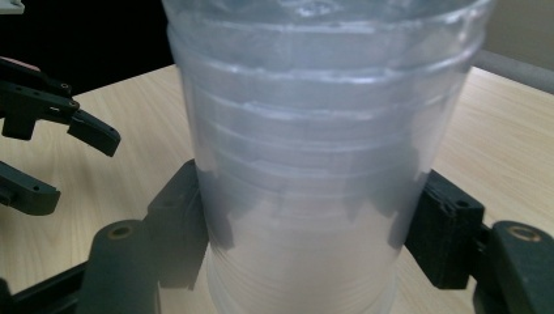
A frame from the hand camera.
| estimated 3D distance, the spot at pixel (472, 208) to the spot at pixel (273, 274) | 5 centimeters |
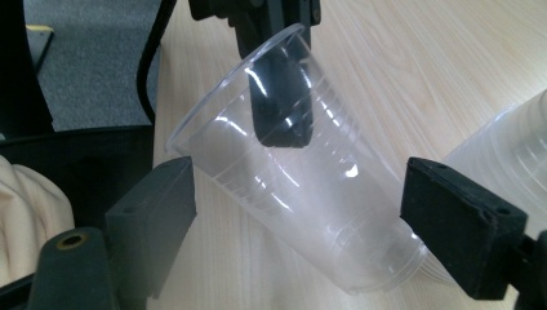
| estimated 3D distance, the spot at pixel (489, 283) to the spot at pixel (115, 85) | 131 centimeters |
